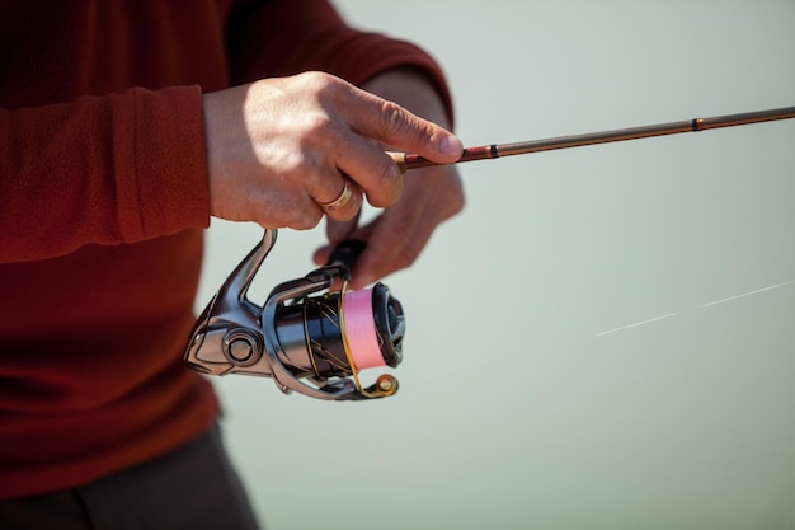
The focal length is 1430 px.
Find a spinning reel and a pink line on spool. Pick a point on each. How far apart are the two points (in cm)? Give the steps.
Spinning reel: at (301, 329), depth: about 82.1 cm
Pink line on spool: at (361, 329), depth: about 81.4 cm
Difference across the image: about 3.4 cm
Depth difference = 82.1 - 81.4 = 0.7 cm
Total distance = sqrt(difference across the image^2 + depth difference^2) = sqrt(3.4^2 + 0.7^2) = 3.5 cm
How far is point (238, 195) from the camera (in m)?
0.74
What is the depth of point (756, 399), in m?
0.98
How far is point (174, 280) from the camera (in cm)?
95.4
